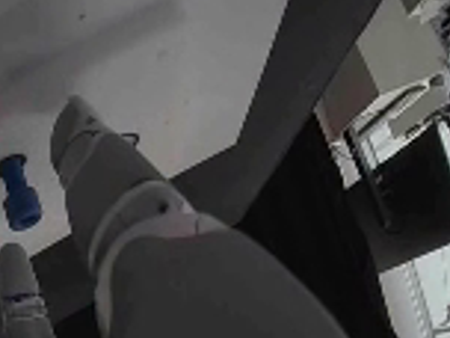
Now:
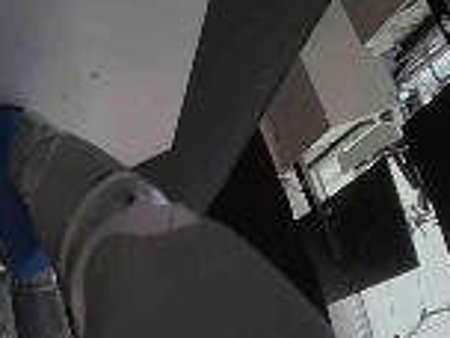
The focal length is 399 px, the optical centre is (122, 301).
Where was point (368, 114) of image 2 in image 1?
[417, 79]
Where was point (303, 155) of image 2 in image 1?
[353, 123]
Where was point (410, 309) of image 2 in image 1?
out of view
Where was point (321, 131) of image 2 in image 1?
[370, 99]
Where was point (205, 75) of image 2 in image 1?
[268, 89]
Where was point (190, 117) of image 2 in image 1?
[255, 119]
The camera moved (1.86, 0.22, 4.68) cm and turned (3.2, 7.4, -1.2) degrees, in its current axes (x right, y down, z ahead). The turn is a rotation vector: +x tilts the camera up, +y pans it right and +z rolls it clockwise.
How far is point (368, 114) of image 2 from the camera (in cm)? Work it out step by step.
Match in image 1: (417, 79)
Lens distortion: too large to triangulate
Depth: about 123.1 cm
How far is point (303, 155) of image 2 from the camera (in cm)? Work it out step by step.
Match in image 1: (353, 123)
Lens distortion: too large to triangulate
Depth: about 136.7 cm
